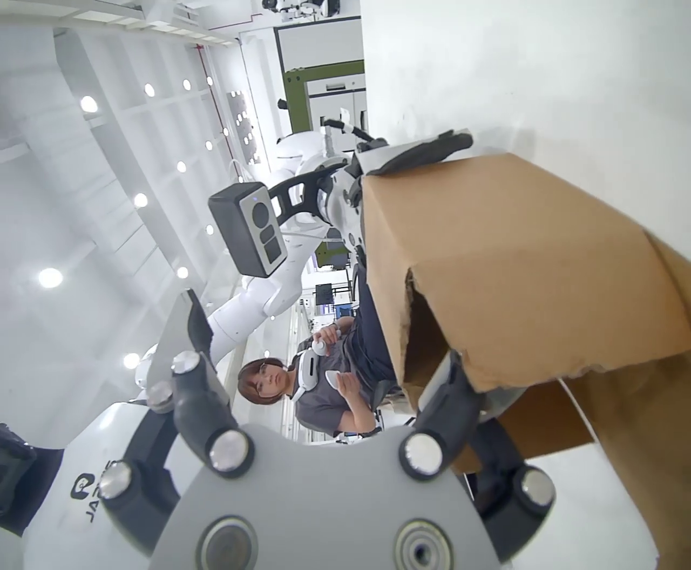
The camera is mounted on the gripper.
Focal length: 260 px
How much distance separates the camera from the point at <584, 295>?
Approximately 0.07 m.
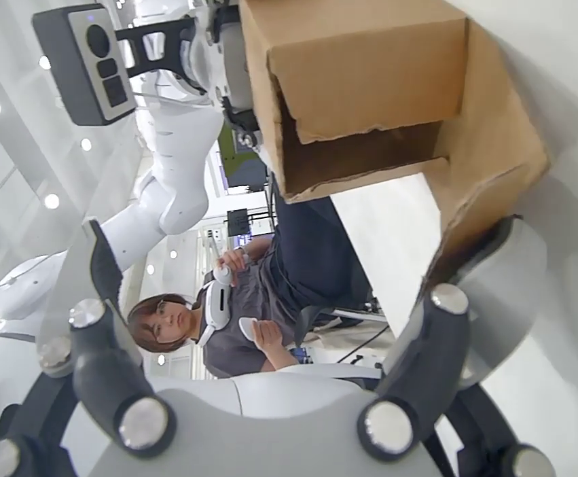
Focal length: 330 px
How much distance separates the camera from the point at <210, 58>?
Approximately 0.21 m.
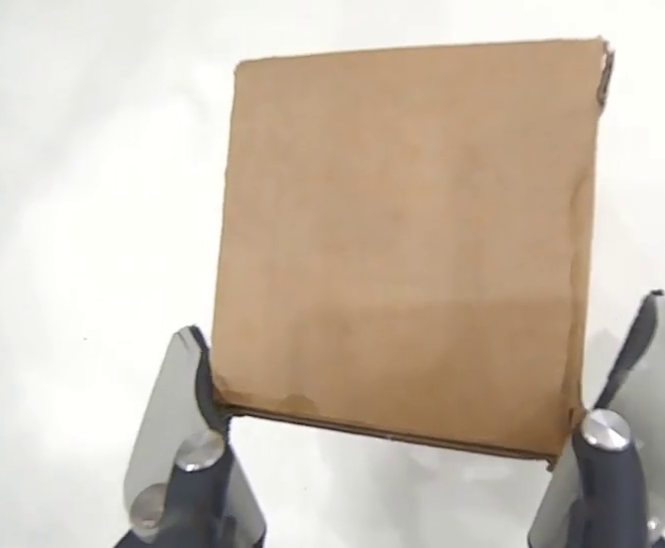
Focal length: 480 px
How much distance separates the camera from the point at <91, 54>?
Approximately 0.25 m.
